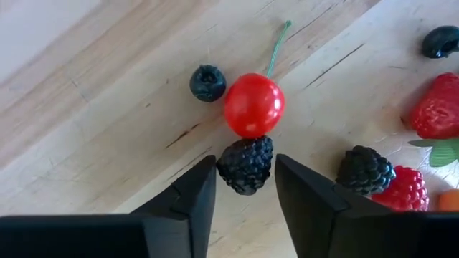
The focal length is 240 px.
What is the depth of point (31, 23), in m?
0.091
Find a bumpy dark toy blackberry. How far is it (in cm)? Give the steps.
Location: (245, 165)
Edge pixels: (227, 184), (271, 140)
Apparent span = √((271 - 227)² + (184 - 140)²) = 62 px
Actual span ≈ 2.7 cm
Distance = focal length × actual span / apparent span = 240 × 2.7 / 62 = 10.5 cm
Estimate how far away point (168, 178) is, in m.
0.109
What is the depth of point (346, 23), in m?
0.110
